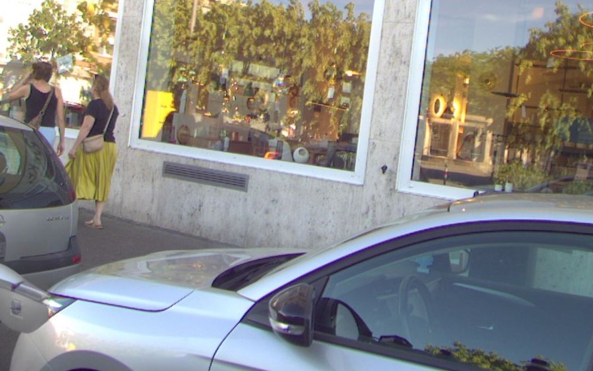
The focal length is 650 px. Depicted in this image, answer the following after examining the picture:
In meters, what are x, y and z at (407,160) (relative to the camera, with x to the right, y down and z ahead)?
(1.10, -0.24, 6.44)

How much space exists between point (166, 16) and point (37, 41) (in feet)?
12.6

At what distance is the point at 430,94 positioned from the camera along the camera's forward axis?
6.68m

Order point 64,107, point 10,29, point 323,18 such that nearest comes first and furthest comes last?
point 64,107 < point 10,29 < point 323,18

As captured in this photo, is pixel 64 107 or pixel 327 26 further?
pixel 327 26

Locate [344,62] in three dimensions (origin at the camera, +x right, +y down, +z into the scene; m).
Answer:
(0.96, -2.40, 13.01)

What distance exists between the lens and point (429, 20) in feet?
20.5

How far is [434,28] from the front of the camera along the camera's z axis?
6.65m

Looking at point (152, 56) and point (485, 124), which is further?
point (485, 124)

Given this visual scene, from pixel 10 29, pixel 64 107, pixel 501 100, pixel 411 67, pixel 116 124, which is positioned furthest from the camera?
pixel 501 100

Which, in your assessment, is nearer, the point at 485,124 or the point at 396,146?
the point at 396,146

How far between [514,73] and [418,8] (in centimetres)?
573

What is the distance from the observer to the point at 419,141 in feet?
21.3

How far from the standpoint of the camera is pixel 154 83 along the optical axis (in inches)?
329

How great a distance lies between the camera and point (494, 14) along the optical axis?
1127cm

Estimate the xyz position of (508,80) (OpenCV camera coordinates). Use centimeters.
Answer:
(365, -174, 1115)

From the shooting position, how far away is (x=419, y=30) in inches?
251

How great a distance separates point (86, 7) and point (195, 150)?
8.87 metres

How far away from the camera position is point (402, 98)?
6.41 meters

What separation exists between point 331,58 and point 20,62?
565 centimetres

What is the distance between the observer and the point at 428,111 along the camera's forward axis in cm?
674

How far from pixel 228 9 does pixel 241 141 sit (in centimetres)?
555

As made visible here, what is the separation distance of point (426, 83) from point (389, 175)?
3.27 feet
